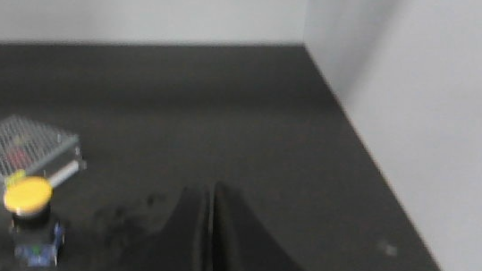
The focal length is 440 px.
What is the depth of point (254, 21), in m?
0.923
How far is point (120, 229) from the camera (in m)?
0.448
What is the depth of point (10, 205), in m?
0.371
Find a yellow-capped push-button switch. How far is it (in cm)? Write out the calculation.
Location: (29, 195)
Opposite edges: (4, 196), (51, 196)
Size in the image = 51 − 4 = 47 px
Actual size ≈ 3.8 cm
Depth = focal length × actual size / size in the image = 440 × 3.8 / 47 = 35.6 cm
